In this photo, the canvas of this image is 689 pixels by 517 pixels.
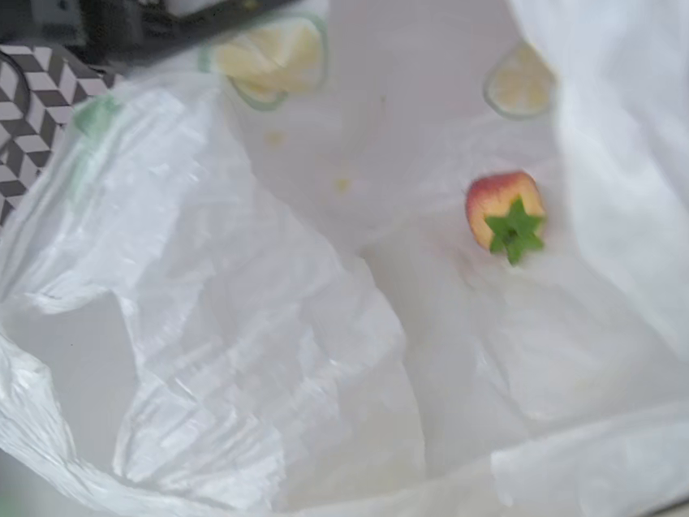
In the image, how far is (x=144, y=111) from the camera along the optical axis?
0.682 ft

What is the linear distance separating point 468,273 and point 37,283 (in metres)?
0.273

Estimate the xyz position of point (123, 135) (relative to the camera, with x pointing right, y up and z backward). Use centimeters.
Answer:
(-8.4, 4.3, -20.6)

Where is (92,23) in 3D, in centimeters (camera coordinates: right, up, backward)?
(-9.2, 7.9, -19.9)

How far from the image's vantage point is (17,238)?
202 millimetres

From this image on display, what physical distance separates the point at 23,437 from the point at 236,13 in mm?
175

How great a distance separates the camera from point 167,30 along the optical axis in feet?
0.706

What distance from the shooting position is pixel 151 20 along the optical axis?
0.213 meters

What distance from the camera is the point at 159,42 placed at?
21.5cm

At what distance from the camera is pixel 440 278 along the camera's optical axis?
1.264 feet

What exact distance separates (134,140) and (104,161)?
1.4cm

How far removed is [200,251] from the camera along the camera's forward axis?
0.201m

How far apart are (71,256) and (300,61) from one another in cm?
12.0

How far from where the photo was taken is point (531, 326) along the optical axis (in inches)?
13.72

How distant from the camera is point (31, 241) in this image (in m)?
0.200

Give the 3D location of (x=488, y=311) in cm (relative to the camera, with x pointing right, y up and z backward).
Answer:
(9.1, -3.4, -36.2)
